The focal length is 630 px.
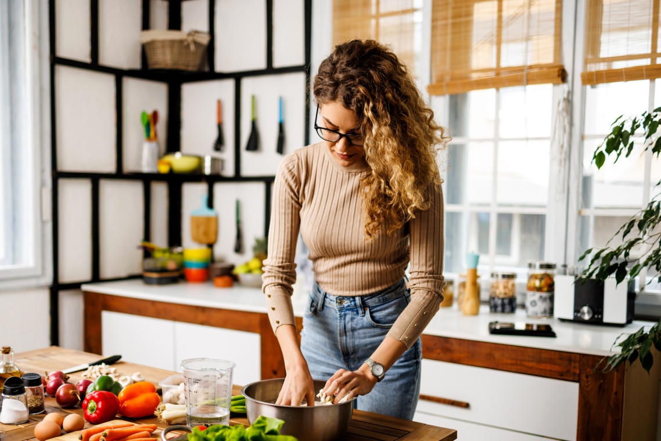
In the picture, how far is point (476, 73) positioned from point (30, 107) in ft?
7.28

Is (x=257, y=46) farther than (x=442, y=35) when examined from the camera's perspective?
Yes

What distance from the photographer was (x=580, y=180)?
278 cm

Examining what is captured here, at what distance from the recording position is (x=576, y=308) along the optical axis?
2.53m

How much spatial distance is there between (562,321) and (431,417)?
677 millimetres

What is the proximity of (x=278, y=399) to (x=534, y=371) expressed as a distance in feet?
3.85

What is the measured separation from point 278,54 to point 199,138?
751 mm

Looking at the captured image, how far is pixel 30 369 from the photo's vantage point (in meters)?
1.90

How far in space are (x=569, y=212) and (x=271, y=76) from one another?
178cm

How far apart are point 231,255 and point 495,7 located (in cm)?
201

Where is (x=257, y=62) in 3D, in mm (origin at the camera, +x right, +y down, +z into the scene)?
(-424, -909, 3643)

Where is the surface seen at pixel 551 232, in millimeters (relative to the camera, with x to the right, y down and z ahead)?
(997, 56, 2850)

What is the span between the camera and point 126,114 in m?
3.70

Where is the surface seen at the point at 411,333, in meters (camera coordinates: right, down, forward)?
(0.21, 0.28, 1.59)

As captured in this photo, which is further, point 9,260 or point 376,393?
point 9,260

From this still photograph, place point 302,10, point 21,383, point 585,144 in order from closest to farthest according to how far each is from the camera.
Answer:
point 21,383 < point 585,144 < point 302,10

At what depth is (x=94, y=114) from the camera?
3.50 meters

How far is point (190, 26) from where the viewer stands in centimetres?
390

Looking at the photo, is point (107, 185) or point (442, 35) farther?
point (107, 185)

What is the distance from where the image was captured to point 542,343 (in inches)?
86.4

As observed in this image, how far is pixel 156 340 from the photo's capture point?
321 cm

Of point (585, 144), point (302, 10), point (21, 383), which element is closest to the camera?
point (21, 383)

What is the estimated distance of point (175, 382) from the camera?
1573mm
